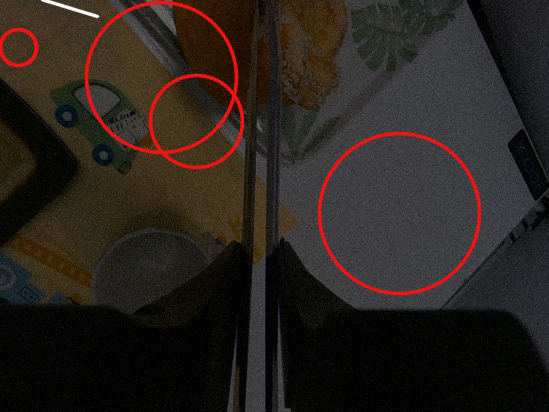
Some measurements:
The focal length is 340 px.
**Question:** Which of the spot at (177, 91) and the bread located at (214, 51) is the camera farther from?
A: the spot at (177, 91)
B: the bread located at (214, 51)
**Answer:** A: the spot at (177, 91)

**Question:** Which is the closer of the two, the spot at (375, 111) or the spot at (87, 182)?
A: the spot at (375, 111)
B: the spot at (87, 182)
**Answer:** B: the spot at (87, 182)

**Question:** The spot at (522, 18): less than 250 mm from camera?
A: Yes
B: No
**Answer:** B: No

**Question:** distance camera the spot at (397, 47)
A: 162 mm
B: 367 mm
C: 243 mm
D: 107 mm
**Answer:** B: 367 mm

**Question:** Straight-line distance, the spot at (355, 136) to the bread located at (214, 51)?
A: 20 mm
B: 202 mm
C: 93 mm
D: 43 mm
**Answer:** B: 202 mm

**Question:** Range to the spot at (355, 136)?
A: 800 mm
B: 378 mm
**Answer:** B: 378 mm

